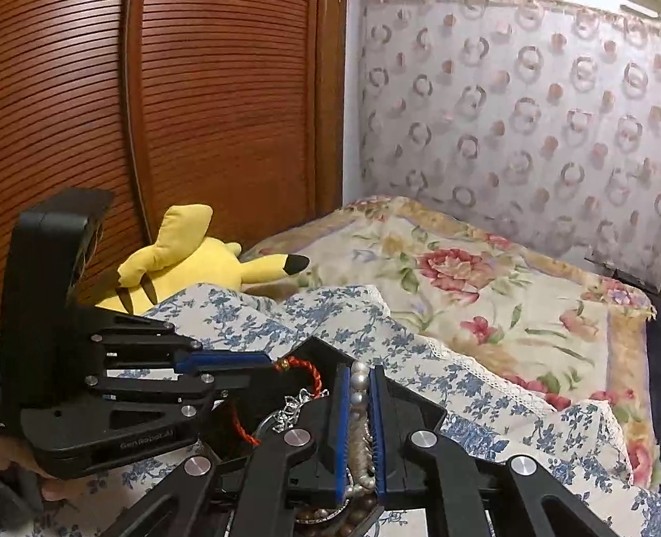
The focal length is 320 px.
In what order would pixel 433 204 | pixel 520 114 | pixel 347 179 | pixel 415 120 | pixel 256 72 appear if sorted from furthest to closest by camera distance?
pixel 347 179 > pixel 433 204 > pixel 415 120 > pixel 520 114 > pixel 256 72

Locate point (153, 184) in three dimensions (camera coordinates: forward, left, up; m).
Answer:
(0.776, 0.493, 0.239)

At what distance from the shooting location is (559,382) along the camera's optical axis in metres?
0.555

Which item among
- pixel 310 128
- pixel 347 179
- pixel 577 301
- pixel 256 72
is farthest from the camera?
pixel 347 179

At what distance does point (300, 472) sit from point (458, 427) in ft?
0.715

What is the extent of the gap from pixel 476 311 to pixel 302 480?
0.842 m

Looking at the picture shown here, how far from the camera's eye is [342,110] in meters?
2.013

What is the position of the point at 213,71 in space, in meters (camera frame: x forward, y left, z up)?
(0.785, 0.362, 0.596)

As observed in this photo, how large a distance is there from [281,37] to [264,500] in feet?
4.078

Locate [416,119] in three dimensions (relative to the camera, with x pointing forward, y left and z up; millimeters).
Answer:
(1837, -521, 961)

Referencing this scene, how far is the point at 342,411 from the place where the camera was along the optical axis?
0.296 feet

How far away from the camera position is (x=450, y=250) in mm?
1113

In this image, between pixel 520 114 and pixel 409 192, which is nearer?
pixel 520 114

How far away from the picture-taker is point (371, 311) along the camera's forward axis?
67.6 cm

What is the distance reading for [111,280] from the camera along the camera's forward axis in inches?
20.97

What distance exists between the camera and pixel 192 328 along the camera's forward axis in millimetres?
365

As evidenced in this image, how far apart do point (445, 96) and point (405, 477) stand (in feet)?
6.723

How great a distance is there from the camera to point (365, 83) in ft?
6.345

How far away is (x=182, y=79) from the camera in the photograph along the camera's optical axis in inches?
28.45

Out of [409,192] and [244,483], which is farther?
[409,192]

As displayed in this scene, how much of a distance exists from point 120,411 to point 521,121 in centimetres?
198.6

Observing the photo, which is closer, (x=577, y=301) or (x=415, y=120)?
(x=577, y=301)

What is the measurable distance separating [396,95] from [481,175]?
2.459 feet
